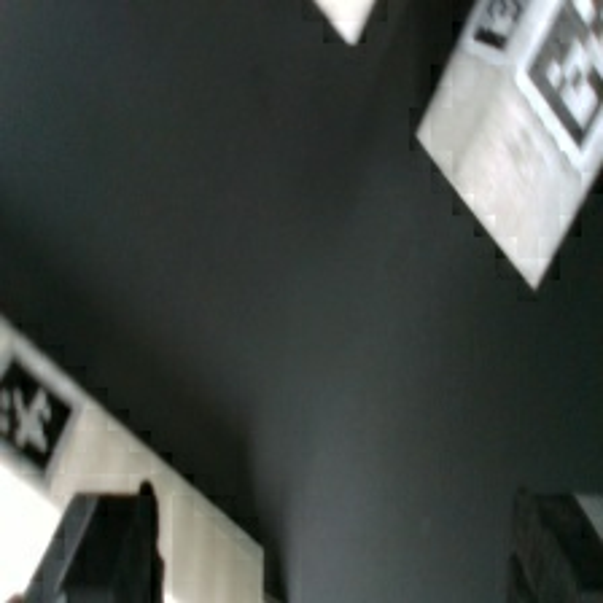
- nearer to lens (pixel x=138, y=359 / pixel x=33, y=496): pixel x=33, y=496
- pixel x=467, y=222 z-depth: 5.6 in
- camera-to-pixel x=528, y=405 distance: 6.3 in
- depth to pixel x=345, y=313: 5.8 in
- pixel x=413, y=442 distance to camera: 6.3 in
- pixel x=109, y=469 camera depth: 5.3 in
